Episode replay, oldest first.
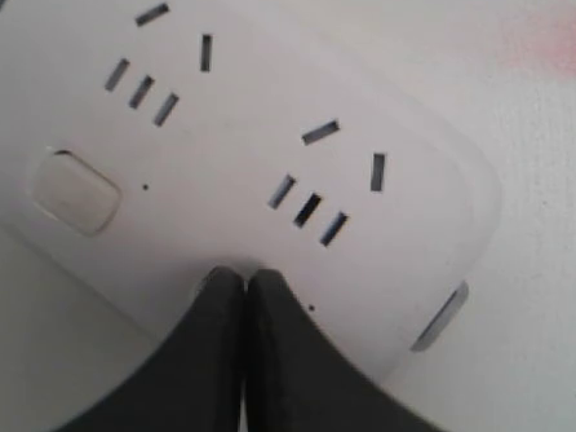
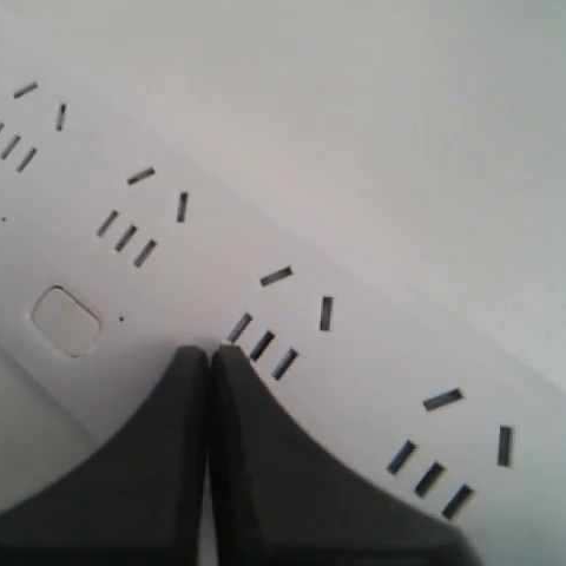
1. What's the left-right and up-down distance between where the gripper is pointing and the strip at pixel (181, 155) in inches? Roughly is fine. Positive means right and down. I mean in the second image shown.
(0, -2)
